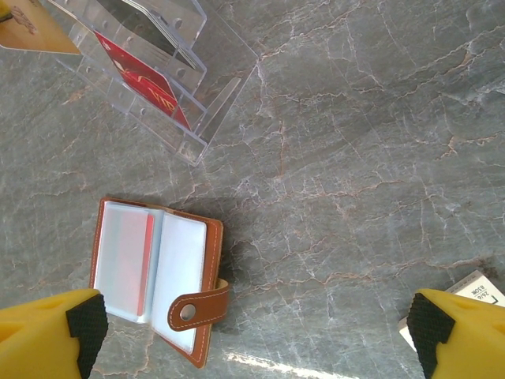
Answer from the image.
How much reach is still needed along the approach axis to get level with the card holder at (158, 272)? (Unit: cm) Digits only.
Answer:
13
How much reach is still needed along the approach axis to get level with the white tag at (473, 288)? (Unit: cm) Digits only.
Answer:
5
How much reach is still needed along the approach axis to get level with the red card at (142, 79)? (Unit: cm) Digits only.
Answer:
16
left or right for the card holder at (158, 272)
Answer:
left
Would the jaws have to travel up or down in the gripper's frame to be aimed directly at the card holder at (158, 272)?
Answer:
down
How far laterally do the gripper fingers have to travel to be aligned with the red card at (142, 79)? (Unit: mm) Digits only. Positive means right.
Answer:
-80
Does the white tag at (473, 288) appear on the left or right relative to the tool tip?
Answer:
right
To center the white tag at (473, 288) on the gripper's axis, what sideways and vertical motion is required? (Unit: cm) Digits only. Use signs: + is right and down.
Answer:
11, 5
